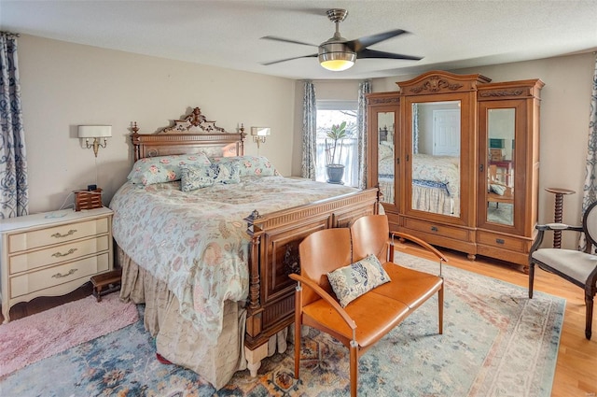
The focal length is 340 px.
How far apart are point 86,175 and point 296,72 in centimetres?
305

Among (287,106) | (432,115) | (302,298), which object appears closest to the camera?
(302,298)

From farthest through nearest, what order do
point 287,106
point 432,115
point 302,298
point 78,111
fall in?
point 287,106 > point 432,115 > point 78,111 > point 302,298

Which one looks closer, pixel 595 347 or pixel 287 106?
pixel 595 347

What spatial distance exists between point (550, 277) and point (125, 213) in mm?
4457

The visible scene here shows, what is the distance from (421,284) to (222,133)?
339cm

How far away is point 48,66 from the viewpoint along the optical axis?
3291 mm

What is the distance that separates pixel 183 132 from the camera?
14.3 feet

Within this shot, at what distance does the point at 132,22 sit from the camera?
9.07ft

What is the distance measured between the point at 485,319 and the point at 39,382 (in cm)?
328

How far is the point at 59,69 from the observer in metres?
3.35

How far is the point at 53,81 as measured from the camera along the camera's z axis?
3330mm

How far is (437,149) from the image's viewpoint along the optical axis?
4367 millimetres

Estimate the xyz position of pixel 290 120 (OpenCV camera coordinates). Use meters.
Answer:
(-0.14, -1.35, 5.82)

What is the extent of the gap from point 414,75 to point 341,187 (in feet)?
8.31

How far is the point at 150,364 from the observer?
2266 mm

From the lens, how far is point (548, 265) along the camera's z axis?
9.61ft

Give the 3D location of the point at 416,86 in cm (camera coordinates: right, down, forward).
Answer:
(153, -145, 439)

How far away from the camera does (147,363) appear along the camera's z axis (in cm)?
228

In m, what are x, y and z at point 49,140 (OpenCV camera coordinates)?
(-2.47, -0.57, 3.36)

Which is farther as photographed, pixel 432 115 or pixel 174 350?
pixel 432 115

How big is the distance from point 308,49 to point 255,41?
1.94 ft

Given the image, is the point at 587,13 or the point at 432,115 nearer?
the point at 587,13
